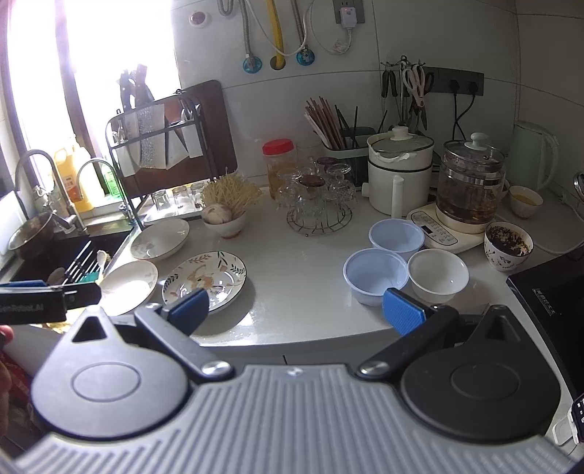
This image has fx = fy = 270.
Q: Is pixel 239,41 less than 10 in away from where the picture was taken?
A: nope
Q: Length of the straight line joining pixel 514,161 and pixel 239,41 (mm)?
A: 899 mm
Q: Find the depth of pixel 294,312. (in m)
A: 0.448 m
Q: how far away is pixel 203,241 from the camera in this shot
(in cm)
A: 67.1 cm
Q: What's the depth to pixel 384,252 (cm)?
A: 48.3 cm
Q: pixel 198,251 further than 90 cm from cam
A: nope
